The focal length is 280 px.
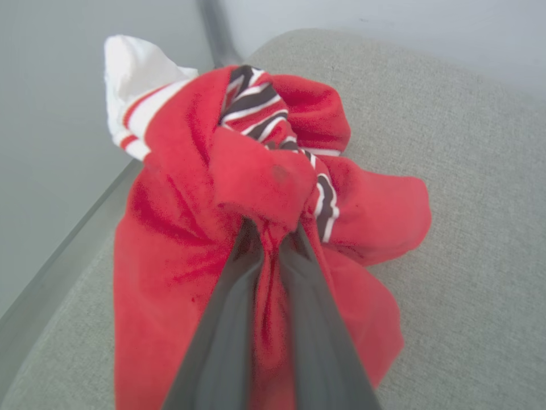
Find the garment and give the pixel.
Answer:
(180,239)

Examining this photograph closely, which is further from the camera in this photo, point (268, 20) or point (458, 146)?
point (268, 20)

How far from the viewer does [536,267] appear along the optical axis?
0.187m

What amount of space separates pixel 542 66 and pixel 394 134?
29.8 cm

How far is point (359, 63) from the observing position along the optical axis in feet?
0.944

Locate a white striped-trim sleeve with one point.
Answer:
(136, 74)

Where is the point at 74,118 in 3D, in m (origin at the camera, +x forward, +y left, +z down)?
(0.403, 0.289, -0.125)

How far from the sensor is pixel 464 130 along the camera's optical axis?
241 millimetres

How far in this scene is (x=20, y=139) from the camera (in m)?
0.355

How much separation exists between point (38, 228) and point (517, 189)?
2.014 feet

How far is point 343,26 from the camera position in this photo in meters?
0.455

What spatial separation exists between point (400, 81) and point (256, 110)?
215 mm

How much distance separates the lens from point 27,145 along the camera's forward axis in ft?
1.201

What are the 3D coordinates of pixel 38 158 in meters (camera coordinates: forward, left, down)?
(0.387, 0.327, -0.065)

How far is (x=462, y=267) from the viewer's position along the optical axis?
0.623ft

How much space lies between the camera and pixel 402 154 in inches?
9.08

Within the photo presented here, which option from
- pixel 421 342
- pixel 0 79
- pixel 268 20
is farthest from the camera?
pixel 268 20

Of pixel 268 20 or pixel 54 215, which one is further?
pixel 268 20

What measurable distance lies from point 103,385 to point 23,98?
35.0 centimetres
